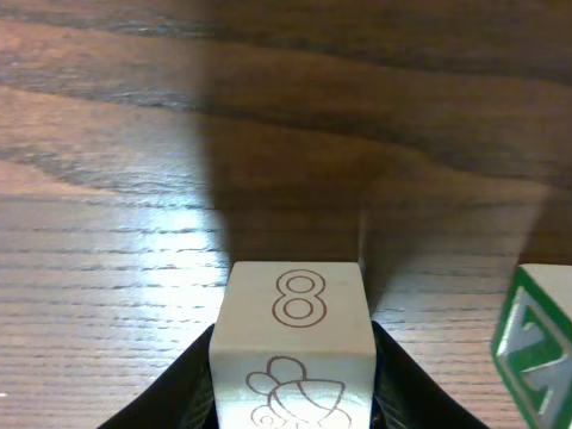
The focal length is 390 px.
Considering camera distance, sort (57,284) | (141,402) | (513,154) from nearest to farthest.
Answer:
(141,402), (513,154), (57,284)

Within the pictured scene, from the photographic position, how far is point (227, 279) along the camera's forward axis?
0.323 ft

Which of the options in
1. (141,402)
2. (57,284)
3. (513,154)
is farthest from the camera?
(57,284)

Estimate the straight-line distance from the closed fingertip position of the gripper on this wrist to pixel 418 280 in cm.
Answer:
3.7

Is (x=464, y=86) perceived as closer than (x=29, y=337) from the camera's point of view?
Yes

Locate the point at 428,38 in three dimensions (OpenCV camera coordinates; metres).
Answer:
(0.027, -0.033, 0.073)

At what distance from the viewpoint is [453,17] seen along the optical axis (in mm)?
71

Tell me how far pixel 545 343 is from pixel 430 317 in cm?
2.6

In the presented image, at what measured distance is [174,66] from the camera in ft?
0.25

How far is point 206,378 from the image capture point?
2.95 inches

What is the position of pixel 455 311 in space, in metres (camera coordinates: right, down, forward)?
(0.044, 0.025, 0.099)

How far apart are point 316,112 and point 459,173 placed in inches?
1.33

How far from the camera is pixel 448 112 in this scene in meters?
0.08

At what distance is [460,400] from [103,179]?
11.5 cm

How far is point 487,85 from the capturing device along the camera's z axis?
7.6 cm

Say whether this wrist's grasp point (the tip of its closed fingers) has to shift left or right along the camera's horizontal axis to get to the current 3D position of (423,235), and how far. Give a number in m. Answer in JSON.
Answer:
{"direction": "right", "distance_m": 0.032}

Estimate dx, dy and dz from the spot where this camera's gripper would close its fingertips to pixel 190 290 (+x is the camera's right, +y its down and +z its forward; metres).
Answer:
(-0.025, -0.015, 0.005)

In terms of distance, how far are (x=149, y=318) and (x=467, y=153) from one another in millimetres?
89

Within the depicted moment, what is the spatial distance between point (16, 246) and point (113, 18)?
62 mm

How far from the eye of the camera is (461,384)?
109 mm

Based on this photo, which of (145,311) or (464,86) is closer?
(464,86)

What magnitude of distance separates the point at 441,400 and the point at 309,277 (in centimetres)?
3.7

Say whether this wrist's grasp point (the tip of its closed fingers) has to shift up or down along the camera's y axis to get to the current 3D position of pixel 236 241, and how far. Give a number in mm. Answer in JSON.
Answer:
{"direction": "up", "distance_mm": 28}

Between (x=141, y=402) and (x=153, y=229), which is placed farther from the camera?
(x=153, y=229)

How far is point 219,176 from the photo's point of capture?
8.7 centimetres

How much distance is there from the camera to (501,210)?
0.09 meters

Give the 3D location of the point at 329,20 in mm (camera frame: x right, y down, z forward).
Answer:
(8, -37, 73)
